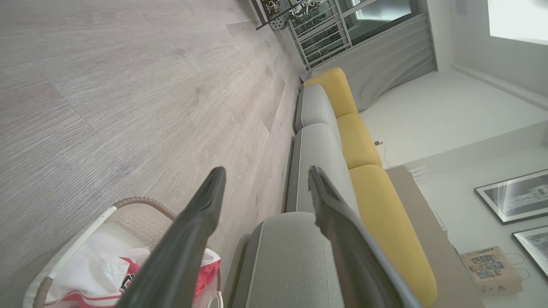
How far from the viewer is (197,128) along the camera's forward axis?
0.81m

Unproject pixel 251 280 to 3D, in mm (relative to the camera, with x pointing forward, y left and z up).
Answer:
(611, 62, -398)

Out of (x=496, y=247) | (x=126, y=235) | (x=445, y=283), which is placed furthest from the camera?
(x=496, y=247)

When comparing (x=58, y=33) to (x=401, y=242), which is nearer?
(x=58, y=33)

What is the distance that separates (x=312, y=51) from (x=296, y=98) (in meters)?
1.52

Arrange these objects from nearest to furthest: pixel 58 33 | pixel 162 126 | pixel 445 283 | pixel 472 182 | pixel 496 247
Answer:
pixel 58 33 < pixel 162 126 < pixel 445 283 < pixel 496 247 < pixel 472 182

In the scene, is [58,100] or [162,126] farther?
[162,126]

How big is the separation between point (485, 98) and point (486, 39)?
2.555 feet

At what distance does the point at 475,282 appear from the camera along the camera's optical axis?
4.027ft

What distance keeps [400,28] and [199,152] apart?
12.171 ft

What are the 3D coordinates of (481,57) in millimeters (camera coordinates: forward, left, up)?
(2624, -2792, 1196)

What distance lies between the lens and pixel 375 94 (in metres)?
3.50

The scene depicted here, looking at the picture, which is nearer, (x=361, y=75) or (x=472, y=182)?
(x=472, y=182)

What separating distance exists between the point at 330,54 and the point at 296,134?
2446 millimetres

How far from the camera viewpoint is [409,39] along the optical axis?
10.312 ft

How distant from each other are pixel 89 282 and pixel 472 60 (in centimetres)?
425.0

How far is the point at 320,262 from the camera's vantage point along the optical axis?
0.58 m

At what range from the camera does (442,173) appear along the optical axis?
2.21m

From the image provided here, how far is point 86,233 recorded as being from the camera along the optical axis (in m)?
0.28

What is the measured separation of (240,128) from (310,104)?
1.31 metres

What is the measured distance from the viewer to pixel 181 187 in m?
0.65

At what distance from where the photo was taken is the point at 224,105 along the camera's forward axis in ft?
3.42

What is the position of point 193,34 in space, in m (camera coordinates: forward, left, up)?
(1.014, 0.387, 0.555)
